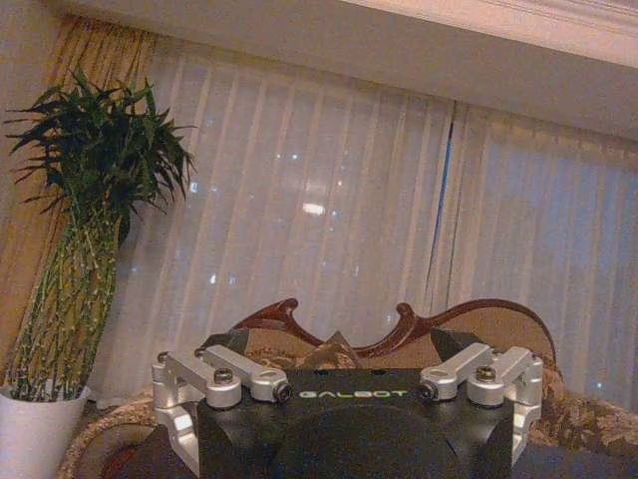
What's the additional depth of the surface at (516, 304) compared with the surface at (147, 163)? In m, please.
0.26 m
Roughly how far is the surface at (18, 165) from the surface at (147, 163) in the actual scene? In m, please.
1.13 m
Which of the surface at (18, 165) and the surface at (471, 168) is at the front, depth-wise?
the surface at (18, 165)
Work out how far the surface at (583, 385) is from the camera's viewpoint. In m, please.
2.60 m
What depth would a depth sensor at the camera report for the surface at (295, 218)? In m, please.
2.59 m
Looking at this photo, what's the depth of the surface at (217, 328)? In m, please.
2.45 m
How distant is the surface at (217, 328) from the surface at (295, 218)? In m, please.
0.86 m
